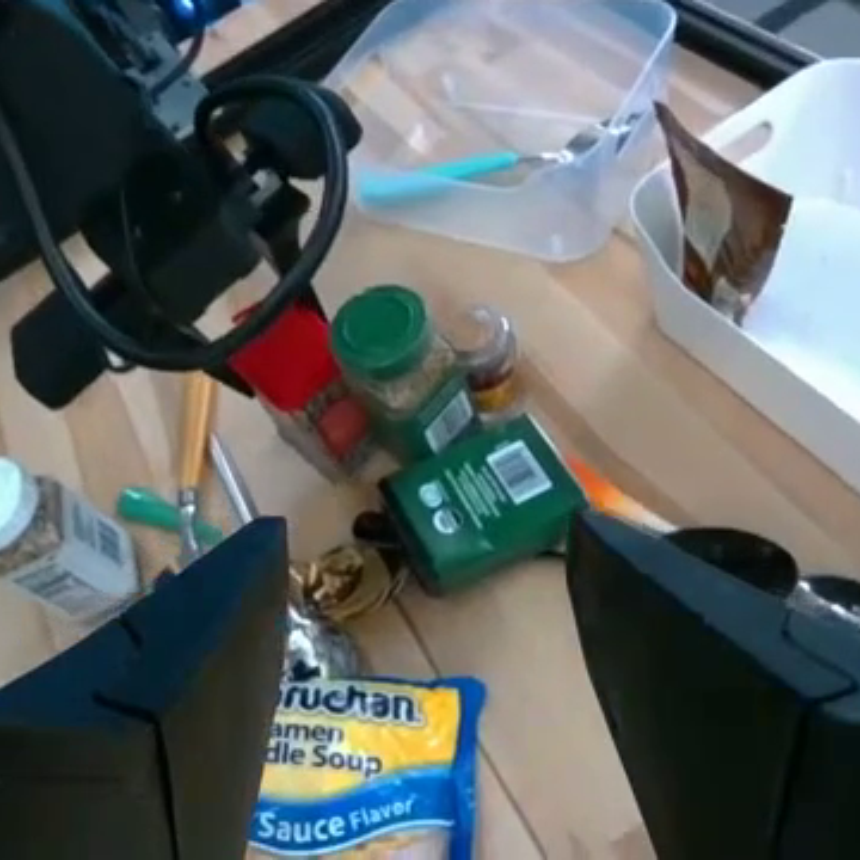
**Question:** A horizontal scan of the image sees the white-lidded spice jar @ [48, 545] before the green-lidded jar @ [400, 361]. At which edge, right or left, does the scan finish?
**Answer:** right

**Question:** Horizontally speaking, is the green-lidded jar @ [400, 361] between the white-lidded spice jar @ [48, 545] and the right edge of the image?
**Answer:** yes

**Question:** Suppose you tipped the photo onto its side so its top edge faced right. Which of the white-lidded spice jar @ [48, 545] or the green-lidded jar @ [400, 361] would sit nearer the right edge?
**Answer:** the green-lidded jar

